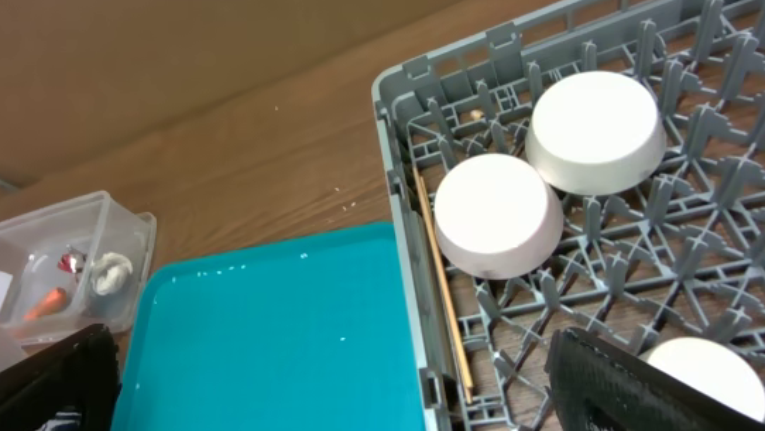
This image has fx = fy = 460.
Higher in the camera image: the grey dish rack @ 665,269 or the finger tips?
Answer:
The grey dish rack @ 665,269.
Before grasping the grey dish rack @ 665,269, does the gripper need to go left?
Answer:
No.
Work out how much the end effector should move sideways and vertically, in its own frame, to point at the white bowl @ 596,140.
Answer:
Right: 223 millimetres / down: 57 millimetres.
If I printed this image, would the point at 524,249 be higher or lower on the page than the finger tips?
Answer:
Higher.
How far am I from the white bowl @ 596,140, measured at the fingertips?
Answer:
378 millimetres.
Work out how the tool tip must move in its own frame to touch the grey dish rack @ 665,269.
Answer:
Right: 282 millimetres / down: 156 millimetres / forward: 252 millimetres.
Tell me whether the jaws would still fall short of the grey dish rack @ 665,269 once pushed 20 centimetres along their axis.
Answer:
Yes.
